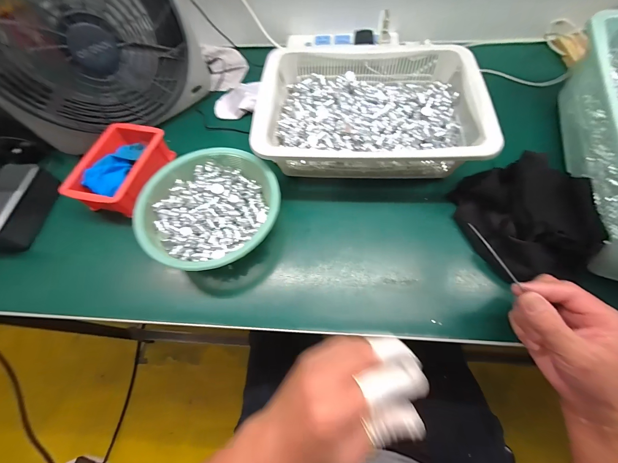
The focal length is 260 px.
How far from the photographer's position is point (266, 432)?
220 millimetres

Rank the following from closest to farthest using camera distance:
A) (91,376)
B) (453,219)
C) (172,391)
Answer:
(453,219) < (172,391) < (91,376)

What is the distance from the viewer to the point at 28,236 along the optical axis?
0.404m

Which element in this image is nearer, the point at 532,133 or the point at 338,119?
the point at 338,119

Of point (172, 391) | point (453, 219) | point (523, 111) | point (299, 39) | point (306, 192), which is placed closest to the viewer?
point (453, 219)

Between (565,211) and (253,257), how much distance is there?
400 mm

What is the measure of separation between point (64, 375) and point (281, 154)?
1.578 m

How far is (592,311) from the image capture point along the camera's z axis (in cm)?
24.3

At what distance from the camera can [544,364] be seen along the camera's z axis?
0.271m

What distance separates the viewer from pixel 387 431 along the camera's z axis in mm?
210

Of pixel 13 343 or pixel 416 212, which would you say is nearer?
pixel 416 212

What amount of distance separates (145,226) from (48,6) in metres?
0.314

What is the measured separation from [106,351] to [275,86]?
1551mm

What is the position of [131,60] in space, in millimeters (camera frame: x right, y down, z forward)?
(-286, -276, 417)

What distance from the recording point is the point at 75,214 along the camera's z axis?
0.432m

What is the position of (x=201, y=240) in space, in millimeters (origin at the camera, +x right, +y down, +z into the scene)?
(-150, 13, 360)

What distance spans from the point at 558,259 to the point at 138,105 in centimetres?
68.7

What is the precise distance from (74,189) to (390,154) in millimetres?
470

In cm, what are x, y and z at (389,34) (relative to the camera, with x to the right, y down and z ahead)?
(17.2, -42.0, 55.3)

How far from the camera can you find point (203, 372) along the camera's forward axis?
1108mm

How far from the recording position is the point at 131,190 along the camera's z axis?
0.393 meters

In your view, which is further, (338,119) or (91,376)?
(91,376)

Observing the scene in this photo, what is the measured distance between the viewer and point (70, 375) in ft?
3.976
